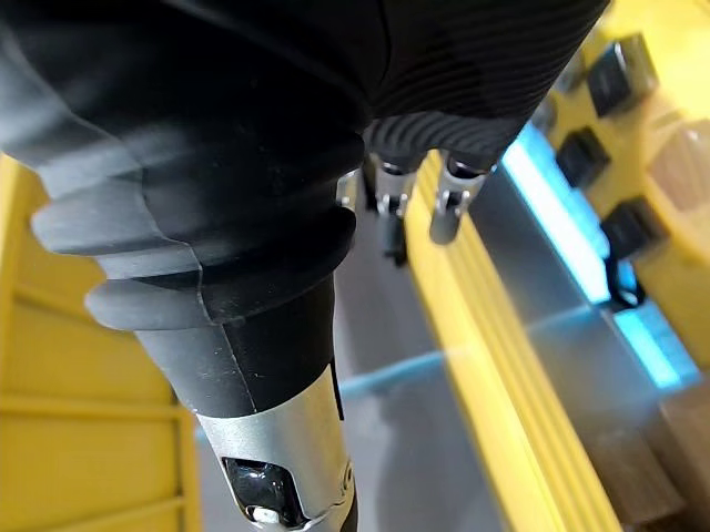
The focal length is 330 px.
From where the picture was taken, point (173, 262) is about 2.4 in away.
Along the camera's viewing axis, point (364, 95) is 2.7 in out.
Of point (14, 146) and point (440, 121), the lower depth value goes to point (14, 146).
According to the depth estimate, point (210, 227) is 2.3 in from the camera.
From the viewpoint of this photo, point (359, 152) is 2.8 in away.
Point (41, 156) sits 2.1 in from the camera.
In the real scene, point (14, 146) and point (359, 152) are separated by 2.3 in, point to point.
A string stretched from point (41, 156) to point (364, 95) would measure 2.3 in.
